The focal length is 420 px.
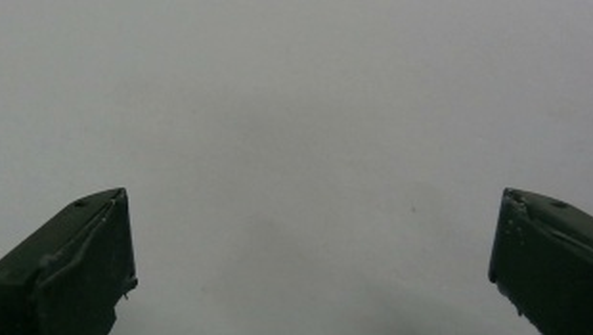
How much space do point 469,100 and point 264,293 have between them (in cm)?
11.7

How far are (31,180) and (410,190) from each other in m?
0.136

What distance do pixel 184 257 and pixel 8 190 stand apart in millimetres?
70

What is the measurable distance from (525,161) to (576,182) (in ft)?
0.062

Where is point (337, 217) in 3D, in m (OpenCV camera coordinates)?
(0.014, 0.017, 0.143)

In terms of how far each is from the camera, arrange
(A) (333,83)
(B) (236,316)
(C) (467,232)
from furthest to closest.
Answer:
(A) (333,83), (C) (467,232), (B) (236,316)

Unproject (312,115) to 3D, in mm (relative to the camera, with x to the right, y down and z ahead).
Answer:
(6, -20, 168)

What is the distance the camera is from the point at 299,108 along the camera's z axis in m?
0.170

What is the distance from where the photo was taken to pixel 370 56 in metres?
0.189

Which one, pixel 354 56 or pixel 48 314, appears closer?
pixel 48 314

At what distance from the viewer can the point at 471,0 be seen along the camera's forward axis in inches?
8.56

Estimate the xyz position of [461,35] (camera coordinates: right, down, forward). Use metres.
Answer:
(0.077, -0.062, 0.201)

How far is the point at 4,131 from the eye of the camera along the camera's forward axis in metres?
0.156

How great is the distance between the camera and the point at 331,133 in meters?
0.163

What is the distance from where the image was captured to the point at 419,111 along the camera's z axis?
17.2 centimetres

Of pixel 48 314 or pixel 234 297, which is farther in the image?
pixel 234 297

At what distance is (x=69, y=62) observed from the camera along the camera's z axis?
0.178 metres

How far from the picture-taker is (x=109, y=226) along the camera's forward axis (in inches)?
3.16

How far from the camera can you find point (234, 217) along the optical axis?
0.140 m

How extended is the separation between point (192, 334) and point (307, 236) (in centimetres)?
4.7

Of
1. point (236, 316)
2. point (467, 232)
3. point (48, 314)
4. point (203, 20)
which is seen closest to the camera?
point (48, 314)

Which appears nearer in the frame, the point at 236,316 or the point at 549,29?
the point at 236,316

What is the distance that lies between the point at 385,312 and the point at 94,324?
0.084 meters
